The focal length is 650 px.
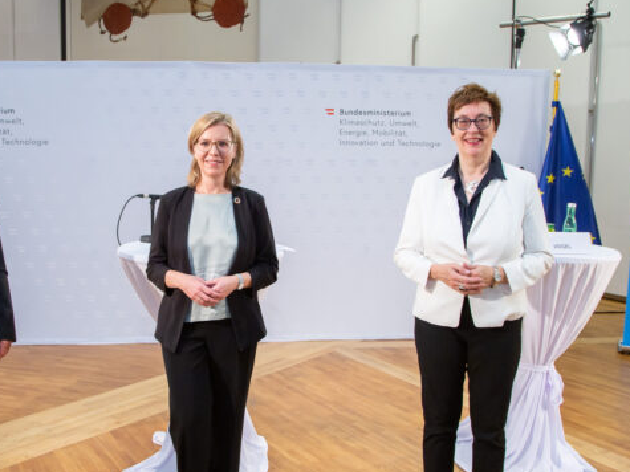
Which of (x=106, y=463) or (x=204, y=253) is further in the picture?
(x=106, y=463)

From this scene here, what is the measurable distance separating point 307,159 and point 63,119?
1691 millimetres

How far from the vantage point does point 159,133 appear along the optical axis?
4.39m

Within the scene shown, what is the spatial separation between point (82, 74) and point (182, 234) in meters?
2.60

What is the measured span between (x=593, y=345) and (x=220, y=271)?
4.12 m

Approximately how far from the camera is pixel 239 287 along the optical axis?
84.0 inches

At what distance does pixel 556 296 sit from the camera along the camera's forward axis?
2.92 metres

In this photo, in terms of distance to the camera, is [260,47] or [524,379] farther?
[260,47]

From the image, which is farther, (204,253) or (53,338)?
(53,338)

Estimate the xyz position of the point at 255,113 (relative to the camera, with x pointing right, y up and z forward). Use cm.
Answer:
(-42, 84, 451)

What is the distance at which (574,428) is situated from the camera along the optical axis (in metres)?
3.61

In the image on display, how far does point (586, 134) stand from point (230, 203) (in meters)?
5.79

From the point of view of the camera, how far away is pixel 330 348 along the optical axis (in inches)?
191

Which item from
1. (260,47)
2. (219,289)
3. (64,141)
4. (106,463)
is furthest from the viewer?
(260,47)

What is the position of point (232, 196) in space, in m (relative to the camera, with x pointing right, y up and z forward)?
(-0.28, 0.13, 2.21)

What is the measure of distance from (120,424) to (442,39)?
5852 mm

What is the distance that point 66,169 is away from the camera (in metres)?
4.29

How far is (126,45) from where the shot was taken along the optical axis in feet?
25.9

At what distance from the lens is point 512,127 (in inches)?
192

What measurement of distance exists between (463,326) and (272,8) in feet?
21.3

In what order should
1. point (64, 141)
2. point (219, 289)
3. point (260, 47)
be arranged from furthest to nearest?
point (260, 47) > point (64, 141) > point (219, 289)

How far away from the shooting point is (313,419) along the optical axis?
3.54m

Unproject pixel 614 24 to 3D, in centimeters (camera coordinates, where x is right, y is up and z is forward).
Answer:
(286, 204, 682)
